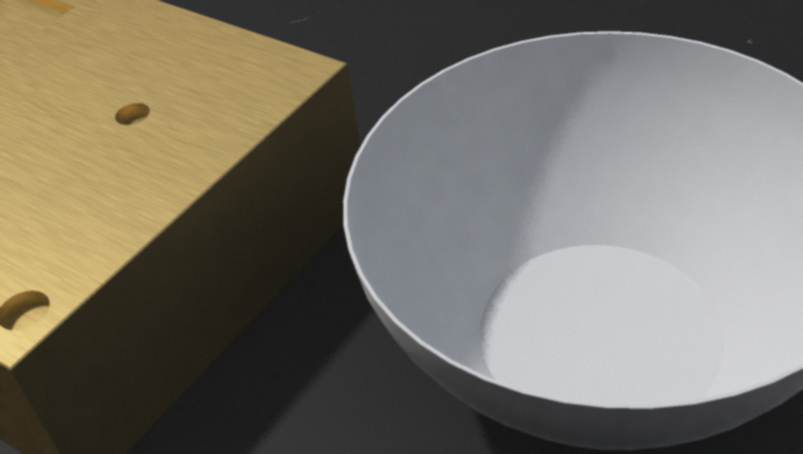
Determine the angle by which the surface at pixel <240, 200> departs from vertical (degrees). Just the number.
0
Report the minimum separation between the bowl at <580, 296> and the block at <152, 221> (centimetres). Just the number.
4
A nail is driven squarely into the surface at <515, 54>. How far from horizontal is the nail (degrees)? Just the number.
6
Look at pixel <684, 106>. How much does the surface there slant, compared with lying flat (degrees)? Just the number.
67
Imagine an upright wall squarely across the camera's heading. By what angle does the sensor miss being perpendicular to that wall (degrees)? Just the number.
45
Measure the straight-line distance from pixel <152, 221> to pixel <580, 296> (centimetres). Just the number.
15
